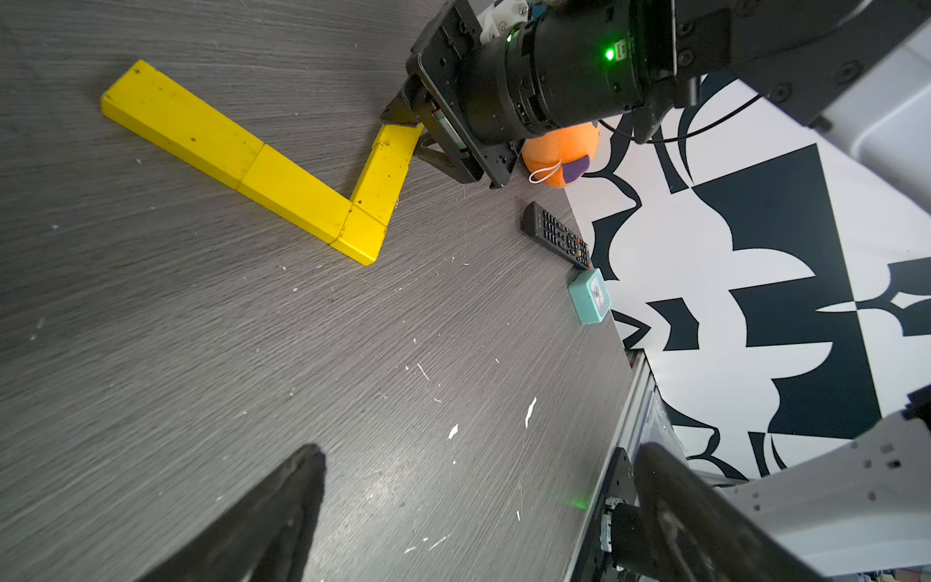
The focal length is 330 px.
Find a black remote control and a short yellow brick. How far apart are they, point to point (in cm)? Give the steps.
Black remote control: pixel (541, 225), depth ~ 41.5 cm
Short yellow brick: pixel (276, 185), depth ~ 20.1 cm
Offset in the image plane ~ 20.8 cm
Depth offset = 41.5 - 20.1 = 21.4 cm
Total distance = sqrt(offset in the image plane**2 + depth offset**2) = sqrt(20.8**2 + 21.4**2) = 29.8 cm
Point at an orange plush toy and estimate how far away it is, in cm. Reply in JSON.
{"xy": [560, 152], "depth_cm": 37.7}
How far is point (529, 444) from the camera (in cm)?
34.8
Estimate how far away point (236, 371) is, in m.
0.18
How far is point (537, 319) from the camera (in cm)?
40.5
